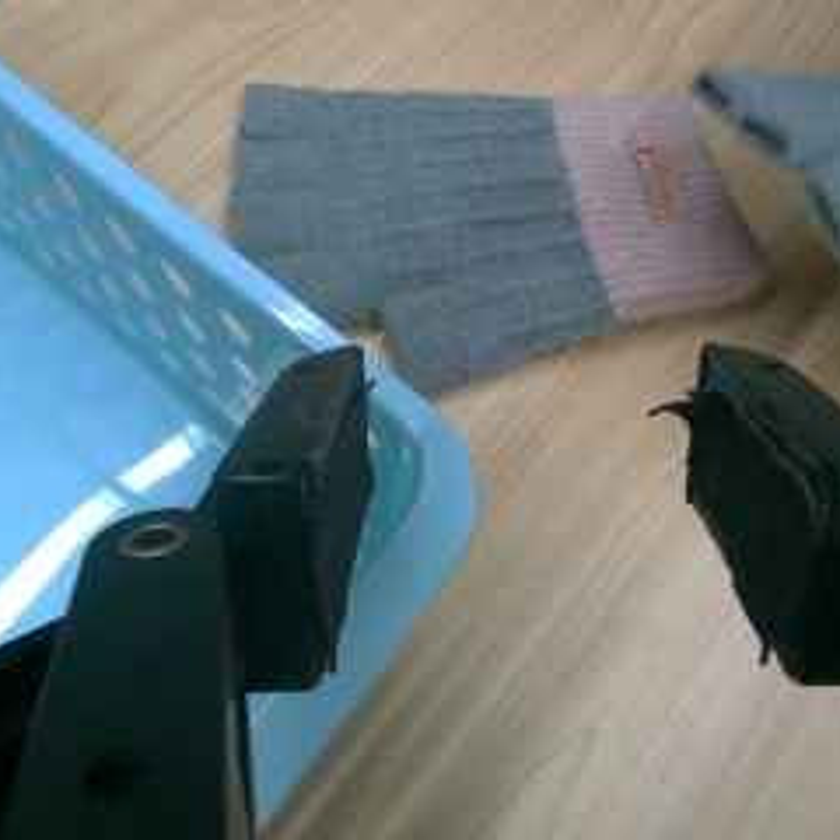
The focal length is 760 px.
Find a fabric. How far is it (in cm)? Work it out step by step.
Location: (484, 222)
Opposite edges: (231, 234), (762, 252)
Size in pixels = √((762 - 231)² + (252 - 234)²) = 531 px
Actual size ≈ 15.9 cm
Depth = focal length · actual size / size in pixels = 760 · 15.9 / 531 = 22.8 cm
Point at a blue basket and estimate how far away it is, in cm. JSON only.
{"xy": [15, 341], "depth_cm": 20.3}
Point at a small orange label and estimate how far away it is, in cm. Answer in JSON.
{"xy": [659, 180], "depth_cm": 23.6}
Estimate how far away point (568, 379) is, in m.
0.223
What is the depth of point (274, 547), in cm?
7.7
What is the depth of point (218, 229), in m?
0.228
